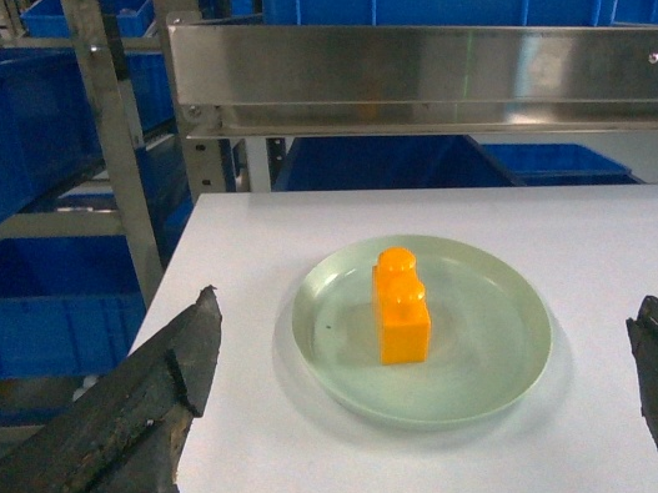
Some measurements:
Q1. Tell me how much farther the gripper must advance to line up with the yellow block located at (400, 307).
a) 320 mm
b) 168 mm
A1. b

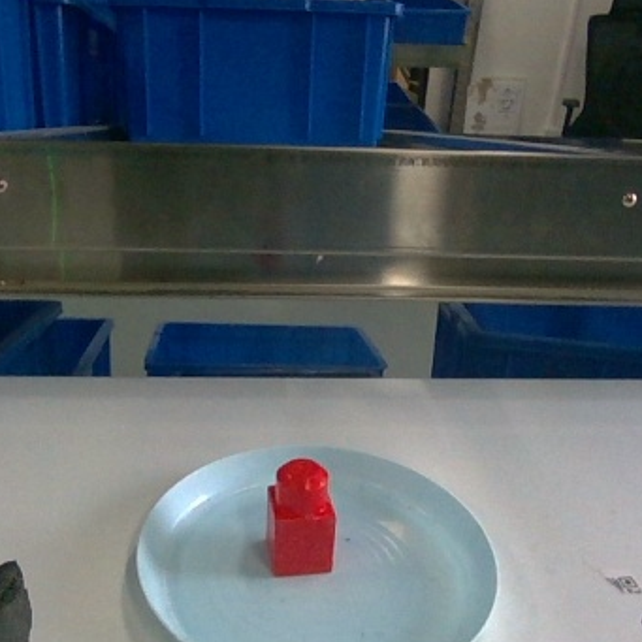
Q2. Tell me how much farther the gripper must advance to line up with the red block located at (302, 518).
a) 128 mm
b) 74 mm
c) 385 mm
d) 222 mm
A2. d

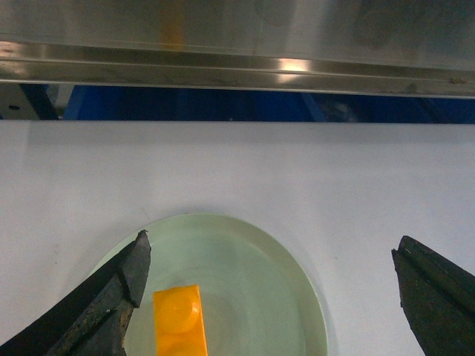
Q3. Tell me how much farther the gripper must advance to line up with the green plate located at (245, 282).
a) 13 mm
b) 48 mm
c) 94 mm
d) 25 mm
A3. c

